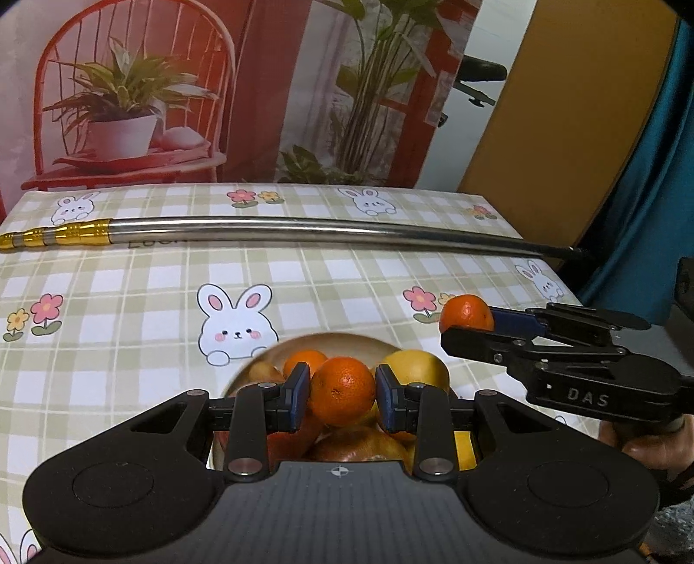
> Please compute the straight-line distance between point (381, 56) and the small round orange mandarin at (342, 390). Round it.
roughly 0.62 m
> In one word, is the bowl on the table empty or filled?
Filled
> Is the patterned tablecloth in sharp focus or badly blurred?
In sharp focus
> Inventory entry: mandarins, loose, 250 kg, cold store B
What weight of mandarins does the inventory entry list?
The entry lists 250 kg of mandarins.
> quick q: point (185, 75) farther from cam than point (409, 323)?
yes
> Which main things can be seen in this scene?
A bowl of fruit, a checked tablecloth with bunnies and flowers, a metal pole, black robot grippers, a teal curtain and a backdrop showing potted plants and a red chair are in view.
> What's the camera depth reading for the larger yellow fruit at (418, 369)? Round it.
roughly 0.20 m
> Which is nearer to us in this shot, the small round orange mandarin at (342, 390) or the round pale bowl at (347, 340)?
the small round orange mandarin
